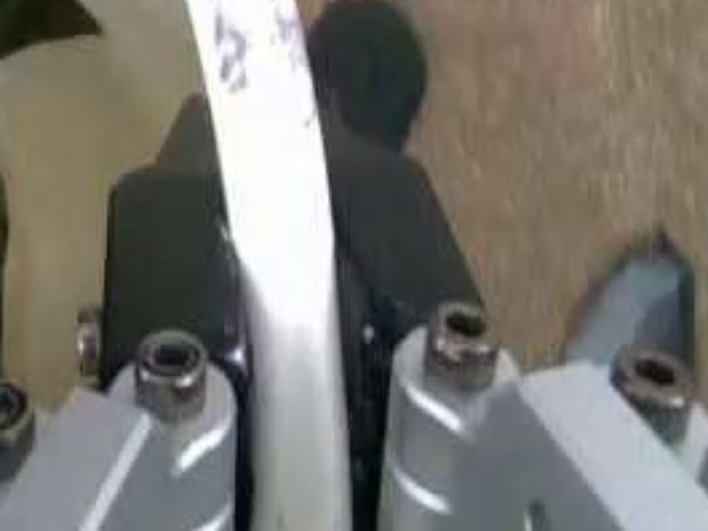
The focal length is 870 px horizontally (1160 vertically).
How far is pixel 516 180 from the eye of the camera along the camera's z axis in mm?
384

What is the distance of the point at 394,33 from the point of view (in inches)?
15.77

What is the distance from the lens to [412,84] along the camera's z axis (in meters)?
0.396

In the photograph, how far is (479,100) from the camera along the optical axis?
391 mm

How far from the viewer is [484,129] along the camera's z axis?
389mm

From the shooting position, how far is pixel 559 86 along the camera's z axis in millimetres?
386

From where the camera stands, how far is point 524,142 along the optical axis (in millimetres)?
385

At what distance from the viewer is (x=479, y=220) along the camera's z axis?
38.5 cm

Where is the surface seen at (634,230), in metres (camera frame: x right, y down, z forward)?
(0.105, -0.012, 0.374)

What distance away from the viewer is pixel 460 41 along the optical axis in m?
0.396
